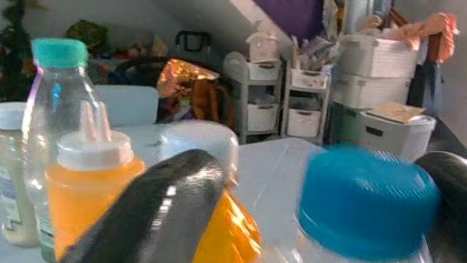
**Question:** If the arm carries something sideways from the blue cap at (368, 206) to the blue-capped bottle at (61, 85), which direction does it move across the picture, right or left?
(A) right
(B) left
**Answer:** (B)

**Question:** Should someone behind the camera, looking the same way, grab the blue-capped bottle at (61, 85) with their left or right hand if they want to reach across their body?
(A) left
(B) right
**Answer:** (B)

